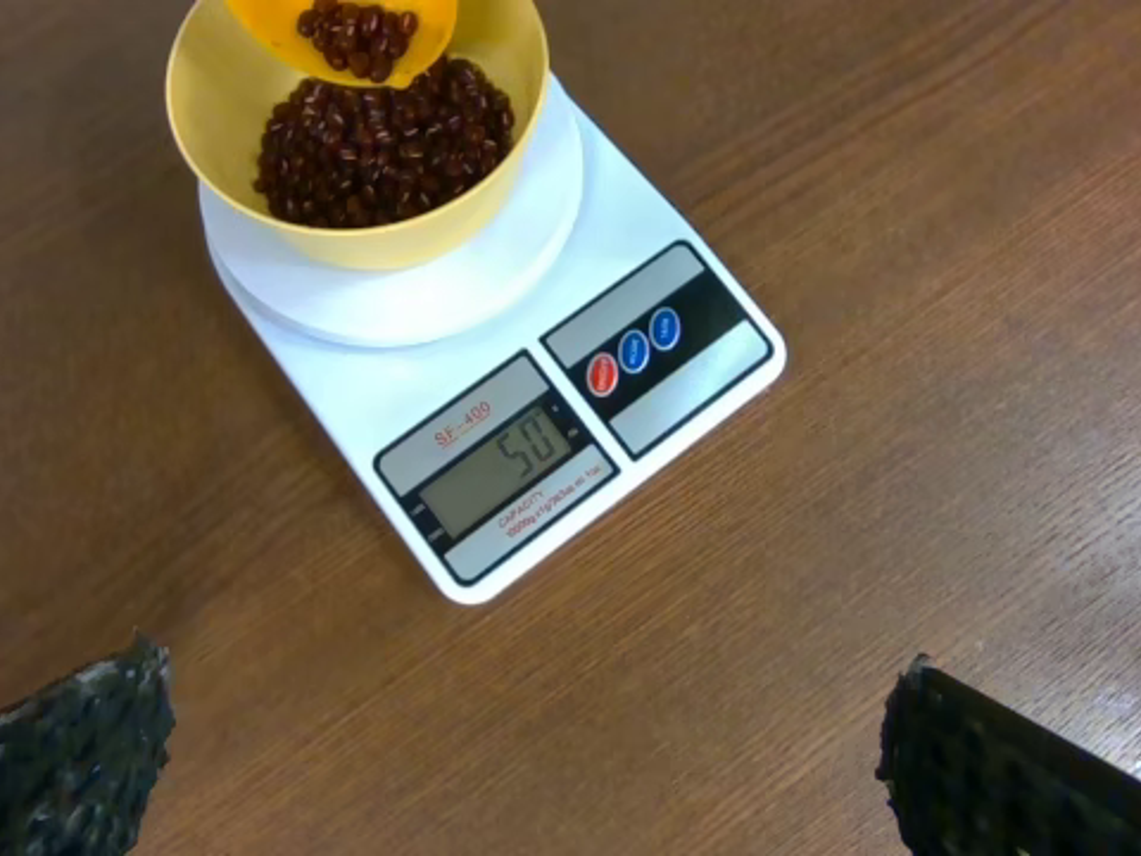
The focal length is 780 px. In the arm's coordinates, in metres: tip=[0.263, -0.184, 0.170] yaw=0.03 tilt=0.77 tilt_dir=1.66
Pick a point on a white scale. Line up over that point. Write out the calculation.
White scale: pixel (519, 369)
Going straight down, the gripper lands at: (561, 690)
Error right in the image ~ -0.015 m
Error up in the image ~ 0.108 m
Image right, in the arm's axes = (cos(yaw), sin(yaw)) = (cos(0.03), sin(0.03)) = (1.000, 0.030)
Image up, in the arm's axes = (-sin(yaw), cos(yaw)) = (-0.030, 1.000)
Move = error right * image right + error up * image up = -0.015 * (1.000, 0.030) + 0.108 * (-0.030, 1.000) = (-0.018, 0.108) m
Target = tip + move = (0.263, -0.184) + (-0.018, 0.108) = (0.245, -0.076) m
Length of the move = sqrt((-0.018)**2 + 0.108**2) = 0.109 m
Lined up before the move (within 0.02 m)? 0.109 >= 0.02, so no
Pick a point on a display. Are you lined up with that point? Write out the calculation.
Display: pixel (524, 450)
Going straight down, the gripper lands at: (561, 690)
Error right in the image ~ -0.013 m
Error up in the image ~ 0.080 m
Image right, in the arm's axes = (cos(yaw), sin(yaw)) = (cos(0.03), sin(0.03)) = (1.000, 0.030)
Image up, in the arm's axes = (-sin(yaw), cos(yaw)) = (-0.030, 1.000)
Move = error right * image right + error up * image up = -0.013 * (1.000, 0.030) + 0.080 * (-0.030, 1.000) = (-0.015, 0.080) m
Target = tip + move = (0.263, -0.184) + (-0.015, 0.080) = (0.248, -0.104) m
Length of the move = sqrt((-0.015)**2 + 0.080**2) = 0.081 m
Lined up (within 0.02 m)? 0.081 >= 0.02, so no
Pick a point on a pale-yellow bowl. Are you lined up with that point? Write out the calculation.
Pale-yellow bowl: pixel (229, 74)
Going straight down, the gripper lands at: (561, 690)
Error right in the image ~ -0.114 m
Error up in the image ~ 0.200 m
Image right, in the arm's axes = (cos(yaw), sin(yaw)) = (cos(0.03), sin(0.03)) = (1.000, 0.030)
Image up, in the arm's axes = (-sin(yaw), cos(yaw)) = (-0.030, 1.000)
Move = error right * image right + error up * image up = -0.114 * (1.000, 0.030) + 0.200 * (-0.030, 1.000) = (-0.120, 0.197) m
Target = tip + move = (0.263, -0.184) + (-0.120, 0.197) = (0.143, 0.013) m
Length of the move = sqrt((-0.120)**2 + 0.197**2) = 0.231 m
Lined up (within 0.02 m)? 0.231 >= 0.02, so no
